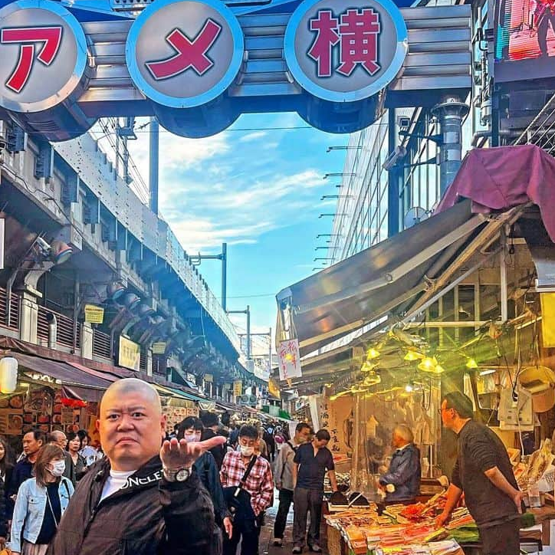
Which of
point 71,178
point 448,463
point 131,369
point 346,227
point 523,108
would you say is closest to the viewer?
point 448,463

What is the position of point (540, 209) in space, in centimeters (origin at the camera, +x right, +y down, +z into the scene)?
(176, -46, 543)

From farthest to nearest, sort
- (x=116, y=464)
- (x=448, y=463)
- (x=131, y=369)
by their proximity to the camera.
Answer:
(x=131, y=369), (x=448, y=463), (x=116, y=464)

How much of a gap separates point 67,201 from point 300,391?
532 inches

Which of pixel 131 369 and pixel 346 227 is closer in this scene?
pixel 131 369

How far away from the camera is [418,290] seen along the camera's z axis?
737 cm

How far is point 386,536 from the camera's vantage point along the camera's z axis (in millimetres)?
8154

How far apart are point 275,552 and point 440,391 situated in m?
3.90

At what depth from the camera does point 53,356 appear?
56.9 ft

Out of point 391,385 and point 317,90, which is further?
point 391,385

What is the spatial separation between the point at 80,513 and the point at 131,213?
24.9m

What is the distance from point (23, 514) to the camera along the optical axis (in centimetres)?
692

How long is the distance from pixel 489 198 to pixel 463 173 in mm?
288

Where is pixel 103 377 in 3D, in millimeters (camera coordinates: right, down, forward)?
(-4028, 2321, 18121)

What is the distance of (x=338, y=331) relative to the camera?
7.92 meters

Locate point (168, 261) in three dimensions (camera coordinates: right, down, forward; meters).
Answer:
(-4.53, -0.65, 32.47)

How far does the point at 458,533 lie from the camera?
7996 mm

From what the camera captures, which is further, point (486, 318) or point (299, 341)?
point (486, 318)

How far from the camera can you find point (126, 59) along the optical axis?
12.9 m

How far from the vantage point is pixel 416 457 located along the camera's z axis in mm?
11638

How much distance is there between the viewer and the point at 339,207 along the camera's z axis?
5775cm

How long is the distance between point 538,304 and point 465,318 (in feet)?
13.7

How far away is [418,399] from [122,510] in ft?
50.4
